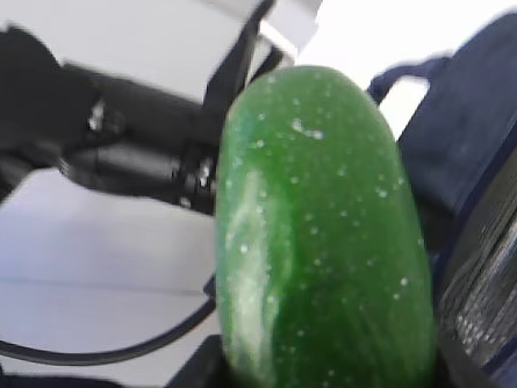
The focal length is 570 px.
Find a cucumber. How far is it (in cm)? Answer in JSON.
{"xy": [323, 279], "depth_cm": 9.3}
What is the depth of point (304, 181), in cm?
9.6
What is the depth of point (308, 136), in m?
0.099
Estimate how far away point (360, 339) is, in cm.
9.3
